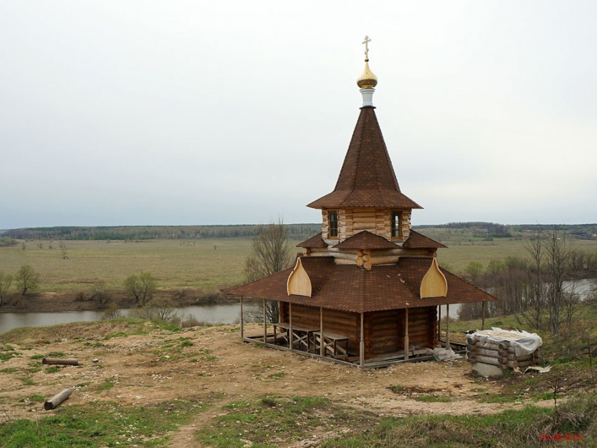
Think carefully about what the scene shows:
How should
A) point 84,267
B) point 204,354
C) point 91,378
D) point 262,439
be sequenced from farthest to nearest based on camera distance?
1. point 84,267
2. point 204,354
3. point 91,378
4. point 262,439

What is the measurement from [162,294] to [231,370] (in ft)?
131

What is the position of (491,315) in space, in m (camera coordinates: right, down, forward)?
(17.91, 8.48, 41.12)

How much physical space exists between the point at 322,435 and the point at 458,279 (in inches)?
437

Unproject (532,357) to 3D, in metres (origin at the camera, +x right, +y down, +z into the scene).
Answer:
(7.14, 4.05, 13.54)

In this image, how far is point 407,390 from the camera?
1245 centimetres

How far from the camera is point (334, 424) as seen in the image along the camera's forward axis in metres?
9.26

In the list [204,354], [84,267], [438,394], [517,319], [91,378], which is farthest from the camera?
[84,267]

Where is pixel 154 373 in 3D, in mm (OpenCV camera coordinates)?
(-4892, 5059, 15062)

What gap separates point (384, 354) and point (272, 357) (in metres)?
4.08

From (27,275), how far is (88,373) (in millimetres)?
42200

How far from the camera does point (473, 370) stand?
1390 cm

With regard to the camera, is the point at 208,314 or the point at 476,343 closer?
the point at 476,343

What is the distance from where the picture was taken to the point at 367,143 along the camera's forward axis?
61.5 feet

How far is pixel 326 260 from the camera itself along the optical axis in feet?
58.3

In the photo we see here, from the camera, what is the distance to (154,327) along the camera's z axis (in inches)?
984

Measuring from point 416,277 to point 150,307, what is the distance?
30.9m

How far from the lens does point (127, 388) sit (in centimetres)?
1302

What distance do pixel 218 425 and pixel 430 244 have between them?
1179 centimetres

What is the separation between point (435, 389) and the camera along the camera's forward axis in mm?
12469

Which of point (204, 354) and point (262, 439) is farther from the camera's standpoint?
point (204, 354)

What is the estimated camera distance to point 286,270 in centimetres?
1972
